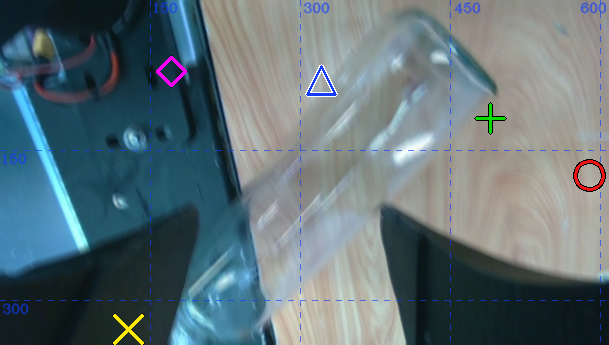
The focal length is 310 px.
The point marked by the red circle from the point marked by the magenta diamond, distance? ~24.9 cm
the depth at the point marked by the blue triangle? ~17.9 cm
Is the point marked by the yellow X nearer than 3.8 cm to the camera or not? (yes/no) no
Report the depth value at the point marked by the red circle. ~17.7 cm
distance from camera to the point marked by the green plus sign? ~17.4 cm
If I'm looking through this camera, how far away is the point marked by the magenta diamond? ~17.8 cm
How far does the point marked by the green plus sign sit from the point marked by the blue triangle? ~9.8 cm
